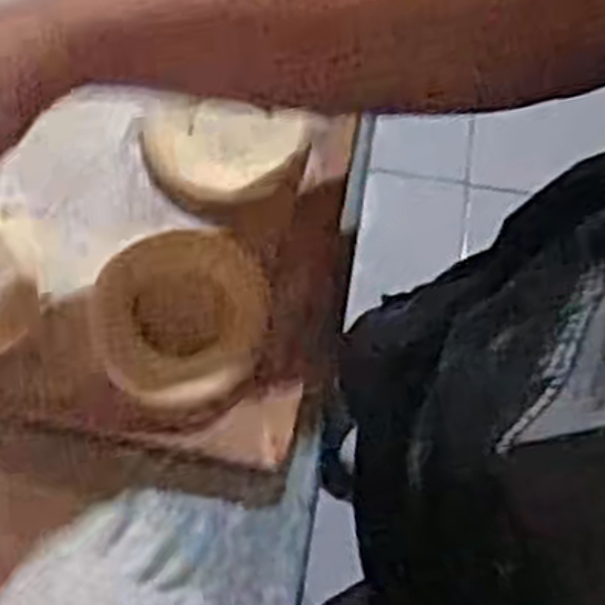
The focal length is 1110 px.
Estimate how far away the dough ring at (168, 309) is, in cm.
50.3
